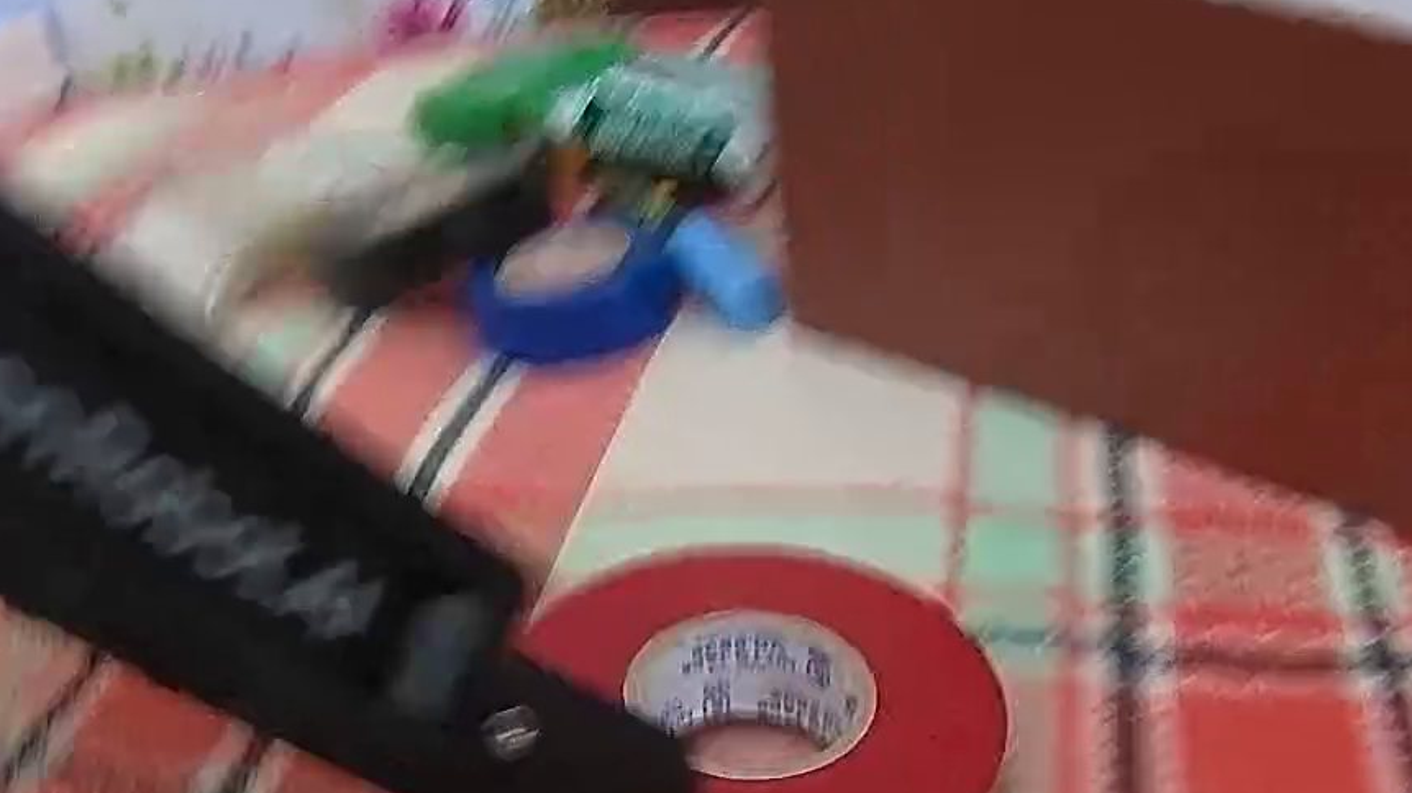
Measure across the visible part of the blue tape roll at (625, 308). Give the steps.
Real size ~ 5.3 cm
Edges: (478, 328), (670, 263)
Size in the image = sqrt((670 - 478)**2 + (328 - 263)**2) = 203 px
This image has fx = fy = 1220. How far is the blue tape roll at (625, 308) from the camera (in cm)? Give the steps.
Distance from the camera = focal length * real size / size in the image = 1220 * 5.3 / 203 = 31.9 cm
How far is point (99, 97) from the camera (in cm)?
62.5
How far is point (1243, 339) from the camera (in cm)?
21.3
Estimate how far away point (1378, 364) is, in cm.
19.6
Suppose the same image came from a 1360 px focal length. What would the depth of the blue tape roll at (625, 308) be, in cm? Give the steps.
Distance from the camera = focal length * real size / size in the image = 1360 * 5.3 / 203 = 35.5 cm
